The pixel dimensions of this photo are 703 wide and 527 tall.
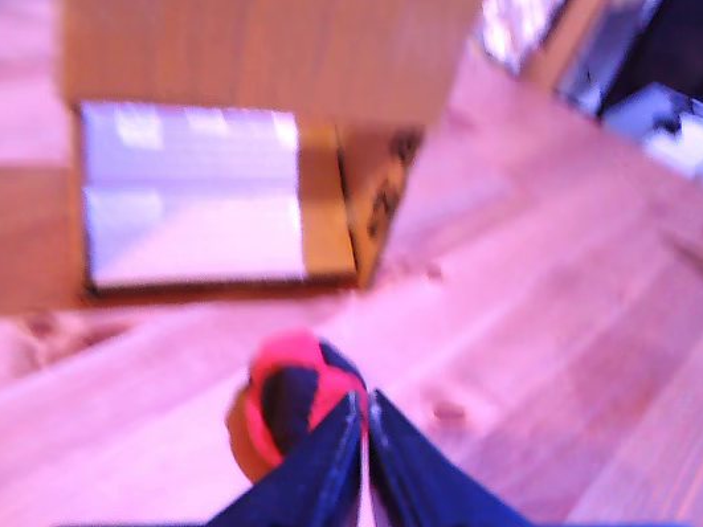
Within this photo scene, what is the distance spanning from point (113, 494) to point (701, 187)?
551mm

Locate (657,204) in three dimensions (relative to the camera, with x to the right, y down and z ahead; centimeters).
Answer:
(25.5, -4.9, 50.8)

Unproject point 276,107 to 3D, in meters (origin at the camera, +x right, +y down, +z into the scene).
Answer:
(-0.031, -0.063, 0.245)

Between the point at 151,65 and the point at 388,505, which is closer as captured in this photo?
the point at 388,505

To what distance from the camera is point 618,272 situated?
41.4cm

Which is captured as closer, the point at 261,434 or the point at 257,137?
the point at 261,434

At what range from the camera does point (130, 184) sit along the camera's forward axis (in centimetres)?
30.1

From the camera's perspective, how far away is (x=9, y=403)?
0.233m

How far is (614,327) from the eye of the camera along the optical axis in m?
0.367

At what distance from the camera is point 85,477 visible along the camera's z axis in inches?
8.62

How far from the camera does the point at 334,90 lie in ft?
0.815

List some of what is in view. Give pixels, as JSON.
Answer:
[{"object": "footbag", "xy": [289, 399]}]

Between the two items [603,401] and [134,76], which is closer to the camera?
[134,76]

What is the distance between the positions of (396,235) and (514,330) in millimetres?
95

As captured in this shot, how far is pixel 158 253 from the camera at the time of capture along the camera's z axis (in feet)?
0.964

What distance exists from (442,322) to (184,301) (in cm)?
13.9

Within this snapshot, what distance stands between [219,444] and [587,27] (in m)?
0.611

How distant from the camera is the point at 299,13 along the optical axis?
0.223 meters
